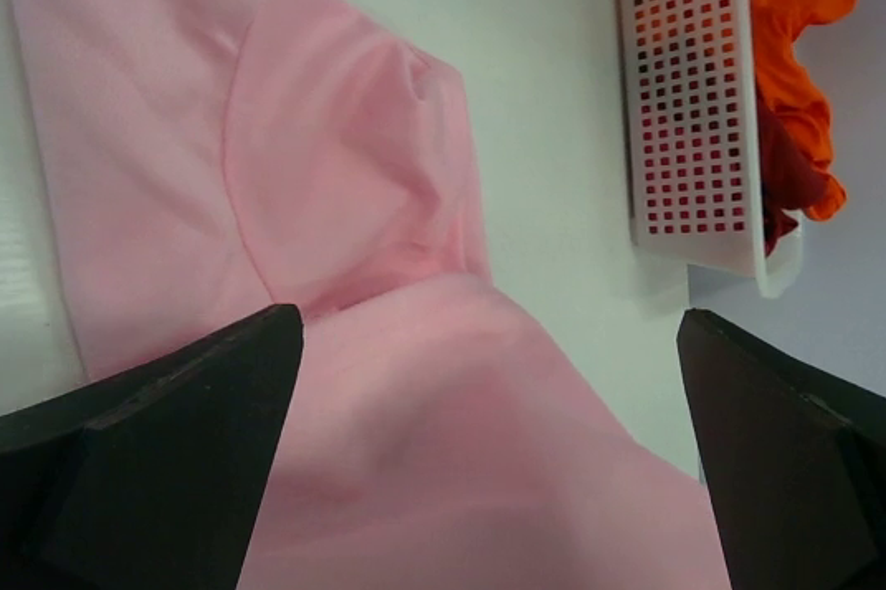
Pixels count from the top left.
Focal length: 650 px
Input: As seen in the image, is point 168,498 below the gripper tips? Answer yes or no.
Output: yes
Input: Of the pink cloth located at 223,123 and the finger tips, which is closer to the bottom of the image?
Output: the finger tips
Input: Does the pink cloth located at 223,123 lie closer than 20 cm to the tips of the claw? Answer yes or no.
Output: yes
